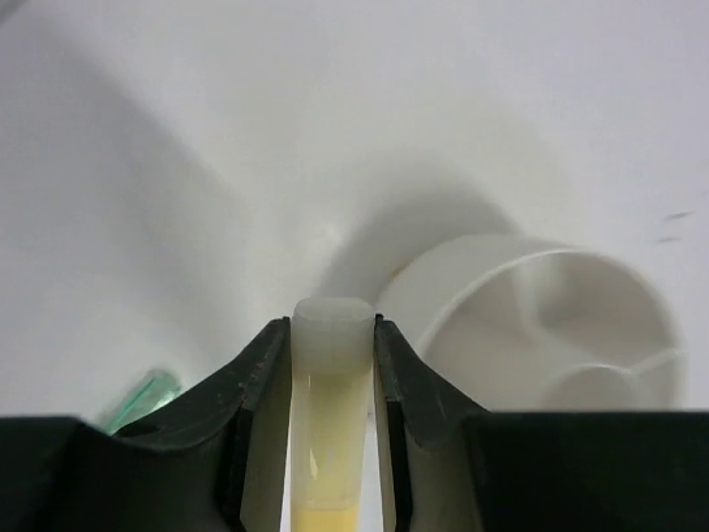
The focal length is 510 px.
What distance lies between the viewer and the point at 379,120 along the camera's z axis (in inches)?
11.41

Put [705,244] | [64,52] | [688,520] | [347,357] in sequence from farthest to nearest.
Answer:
1. [705,244]
2. [64,52]
3. [347,357]
4. [688,520]

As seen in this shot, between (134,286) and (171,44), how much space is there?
0.126 metres

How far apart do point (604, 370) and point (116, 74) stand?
272 millimetres

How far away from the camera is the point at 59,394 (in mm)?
271

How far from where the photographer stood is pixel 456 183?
30.7cm

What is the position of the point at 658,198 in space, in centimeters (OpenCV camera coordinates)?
(20.8, -4.6, 34.5)

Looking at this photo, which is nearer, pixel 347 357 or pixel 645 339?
pixel 347 357

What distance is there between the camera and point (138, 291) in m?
0.272

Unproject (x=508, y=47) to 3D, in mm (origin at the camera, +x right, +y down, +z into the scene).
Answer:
(92, -130, 302)

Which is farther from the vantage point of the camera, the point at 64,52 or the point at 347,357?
the point at 64,52

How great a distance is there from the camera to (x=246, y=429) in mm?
78

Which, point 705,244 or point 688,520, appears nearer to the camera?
point 688,520

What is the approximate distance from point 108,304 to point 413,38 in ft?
0.728

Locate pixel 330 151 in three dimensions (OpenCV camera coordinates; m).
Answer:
(-0.013, -0.064, 0.286)

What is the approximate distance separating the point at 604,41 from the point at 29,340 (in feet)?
1.231

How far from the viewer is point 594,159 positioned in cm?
32.8

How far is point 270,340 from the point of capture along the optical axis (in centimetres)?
12.2

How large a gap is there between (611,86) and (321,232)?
20.9cm

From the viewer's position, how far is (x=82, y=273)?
10.41 inches

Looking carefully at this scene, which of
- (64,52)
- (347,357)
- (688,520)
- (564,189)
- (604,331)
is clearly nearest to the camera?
(688,520)

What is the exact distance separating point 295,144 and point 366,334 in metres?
0.160

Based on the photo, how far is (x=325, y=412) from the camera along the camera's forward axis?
0.158m
